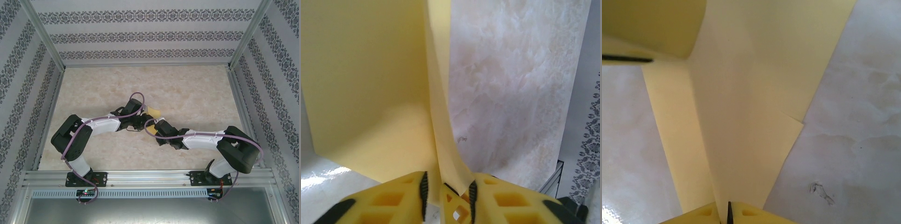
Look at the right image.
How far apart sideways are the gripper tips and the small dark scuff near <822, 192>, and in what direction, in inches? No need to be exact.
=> right 2 inches
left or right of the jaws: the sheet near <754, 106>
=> right
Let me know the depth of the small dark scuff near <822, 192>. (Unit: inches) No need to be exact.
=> roughly 4 inches
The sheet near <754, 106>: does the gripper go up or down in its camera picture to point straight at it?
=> up
